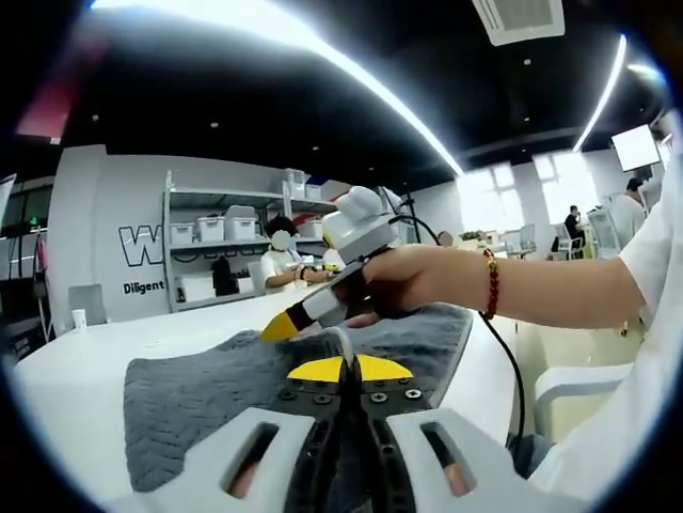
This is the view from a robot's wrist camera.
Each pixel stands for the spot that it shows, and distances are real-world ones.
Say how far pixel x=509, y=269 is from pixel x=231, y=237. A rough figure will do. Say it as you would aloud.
Two thousand four hundred sixty-two millimetres.

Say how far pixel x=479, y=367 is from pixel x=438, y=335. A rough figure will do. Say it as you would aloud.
One hundred two millimetres.

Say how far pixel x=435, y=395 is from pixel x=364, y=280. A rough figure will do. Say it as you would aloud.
One hundred twenty-nine millimetres.

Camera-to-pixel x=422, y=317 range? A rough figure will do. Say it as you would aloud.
Three hundred seventy millimetres.

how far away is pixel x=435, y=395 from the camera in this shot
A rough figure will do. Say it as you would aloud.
One hundred forty-nine millimetres.

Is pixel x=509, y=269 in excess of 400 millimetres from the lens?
No.

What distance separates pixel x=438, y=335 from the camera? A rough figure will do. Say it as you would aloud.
Two hundred seventy-eight millimetres.

